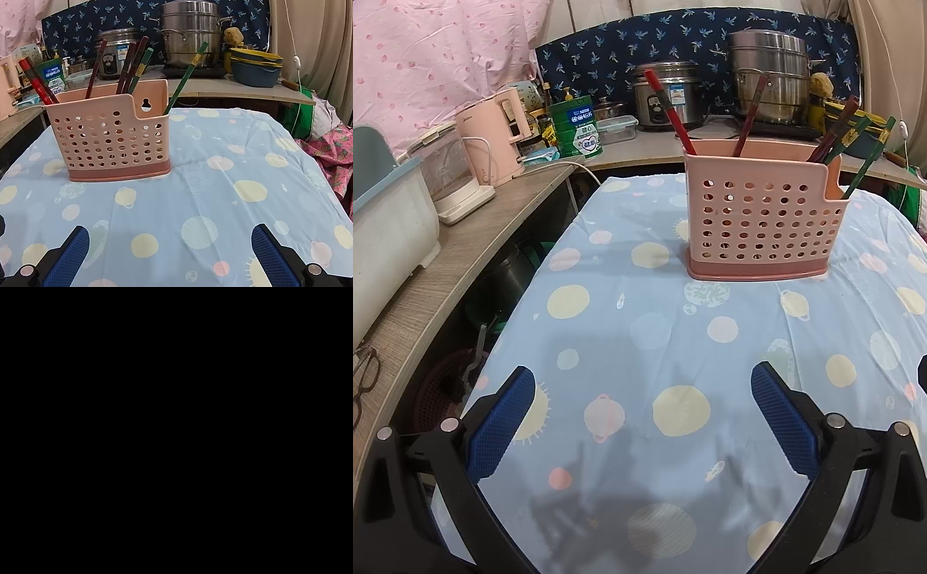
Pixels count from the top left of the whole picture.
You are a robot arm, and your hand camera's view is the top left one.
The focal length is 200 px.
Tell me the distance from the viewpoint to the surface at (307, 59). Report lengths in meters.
0.955 m
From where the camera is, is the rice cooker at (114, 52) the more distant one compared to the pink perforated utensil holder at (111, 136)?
Yes
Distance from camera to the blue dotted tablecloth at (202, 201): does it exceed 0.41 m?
No
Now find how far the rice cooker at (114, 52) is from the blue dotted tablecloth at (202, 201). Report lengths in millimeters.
841 mm
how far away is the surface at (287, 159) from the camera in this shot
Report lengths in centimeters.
36.6 cm
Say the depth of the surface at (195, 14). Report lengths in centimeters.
70.6 cm
